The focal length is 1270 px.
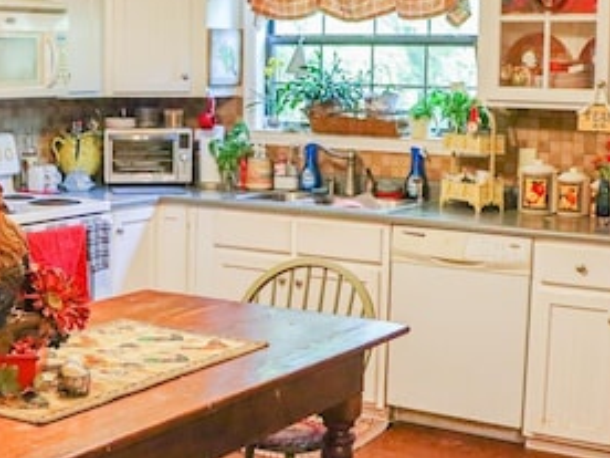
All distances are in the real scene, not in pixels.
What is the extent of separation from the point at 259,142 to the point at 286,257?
2.80 feet

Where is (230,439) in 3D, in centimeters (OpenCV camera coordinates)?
(-16, 45, 275)

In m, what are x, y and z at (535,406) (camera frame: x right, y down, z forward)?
(0.83, 0.64, 4.73)

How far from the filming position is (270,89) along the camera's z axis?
5965 mm

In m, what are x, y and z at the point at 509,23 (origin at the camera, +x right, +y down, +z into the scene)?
(0.78, -0.79, 5.01)

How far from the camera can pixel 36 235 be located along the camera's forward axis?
488 centimetres

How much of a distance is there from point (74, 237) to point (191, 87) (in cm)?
105

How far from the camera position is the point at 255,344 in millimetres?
3052

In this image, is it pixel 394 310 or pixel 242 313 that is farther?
pixel 394 310

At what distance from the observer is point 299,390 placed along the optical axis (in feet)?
9.73

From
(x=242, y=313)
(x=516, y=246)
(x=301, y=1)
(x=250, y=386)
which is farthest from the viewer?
(x=301, y=1)

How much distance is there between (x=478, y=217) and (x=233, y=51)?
1.56 meters

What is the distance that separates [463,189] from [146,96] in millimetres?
1598

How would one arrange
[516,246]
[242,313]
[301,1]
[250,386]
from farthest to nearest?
[301,1] → [516,246] → [242,313] → [250,386]

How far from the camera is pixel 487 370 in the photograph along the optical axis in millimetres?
4799

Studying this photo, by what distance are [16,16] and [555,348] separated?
97.8 inches

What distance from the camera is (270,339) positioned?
3127 mm

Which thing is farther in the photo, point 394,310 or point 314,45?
point 314,45

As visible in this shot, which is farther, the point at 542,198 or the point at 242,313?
the point at 542,198

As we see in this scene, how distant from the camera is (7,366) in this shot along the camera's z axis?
8.20 ft

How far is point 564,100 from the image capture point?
4920 millimetres

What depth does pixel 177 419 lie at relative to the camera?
2473 mm

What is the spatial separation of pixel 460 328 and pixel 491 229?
40 centimetres
